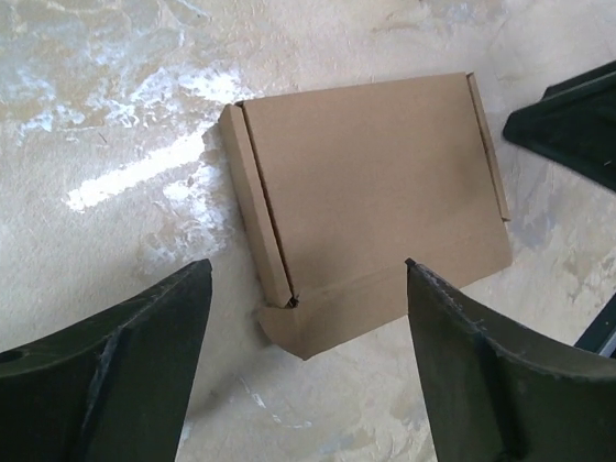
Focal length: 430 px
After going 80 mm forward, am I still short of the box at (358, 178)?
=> Nope.
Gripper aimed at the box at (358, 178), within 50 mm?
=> Yep.
